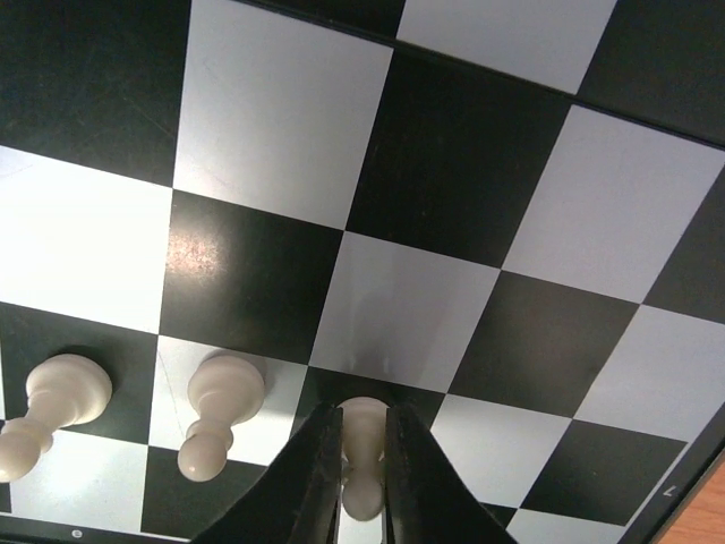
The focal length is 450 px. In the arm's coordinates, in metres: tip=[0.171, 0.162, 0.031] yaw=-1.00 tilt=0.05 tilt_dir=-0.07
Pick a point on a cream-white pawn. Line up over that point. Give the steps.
Cream-white pawn: at (224, 385)
Where the gripper would land: (368, 428)
Offset right in the image ≈ -0.028 m
Offset up in the image ≈ 0.013 m
Image right, in the arm's axes = (cos(yaw), sin(yaw)) = (cos(-1.00), sin(-1.00)) = (0.540, -0.841)
Image up, in the arm's axes = (-sin(yaw), cos(yaw)) = (0.841, 0.540)
Move = offset right · image right + offset up · image up = -0.028 · (0.540, -0.841) + 0.013 · (0.841, 0.540) = (-0.004, 0.031) m
New position = tip + move = (0.171, 0.162) + (-0.004, 0.031) = (0.167, 0.193) m
Distance to move = √((-0.004)² + 0.031²) = 0.031 m
Lined up before the move (within 0.02 m)? 0.031 ≥ 0.02, so no
